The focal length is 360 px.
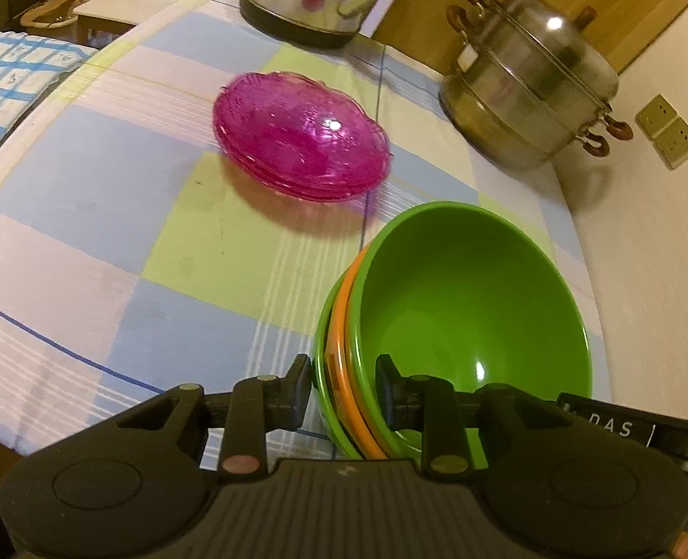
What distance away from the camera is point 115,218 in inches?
9.80

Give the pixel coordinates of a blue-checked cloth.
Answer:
(7, 84)

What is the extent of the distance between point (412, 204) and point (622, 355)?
441 mm

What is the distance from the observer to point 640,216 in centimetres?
48.0

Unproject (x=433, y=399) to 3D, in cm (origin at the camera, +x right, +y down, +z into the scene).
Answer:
(2.4, 3.3, 9.1)

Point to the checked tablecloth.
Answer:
(116,270)

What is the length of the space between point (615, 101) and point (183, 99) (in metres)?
0.862

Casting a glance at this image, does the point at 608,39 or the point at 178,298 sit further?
the point at 608,39

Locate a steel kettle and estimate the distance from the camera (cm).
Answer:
(317, 8), 43.0 cm

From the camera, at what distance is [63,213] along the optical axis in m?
0.225

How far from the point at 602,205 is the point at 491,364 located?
1.958 ft

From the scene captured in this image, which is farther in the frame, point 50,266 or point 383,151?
point 383,151

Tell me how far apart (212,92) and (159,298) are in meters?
0.262

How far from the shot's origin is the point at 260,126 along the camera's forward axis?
0.345 m

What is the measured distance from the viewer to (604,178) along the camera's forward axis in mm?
577

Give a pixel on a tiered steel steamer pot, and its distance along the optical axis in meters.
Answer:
(531,93), 0.435 meters

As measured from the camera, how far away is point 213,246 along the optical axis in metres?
0.281

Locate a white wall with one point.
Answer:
(663, 240)

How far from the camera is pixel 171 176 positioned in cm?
29.0

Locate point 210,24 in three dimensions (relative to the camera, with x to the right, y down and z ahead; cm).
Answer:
(-21.0, -40.0, 42.4)

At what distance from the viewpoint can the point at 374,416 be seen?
0.113 m

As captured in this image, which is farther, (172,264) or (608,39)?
(608,39)
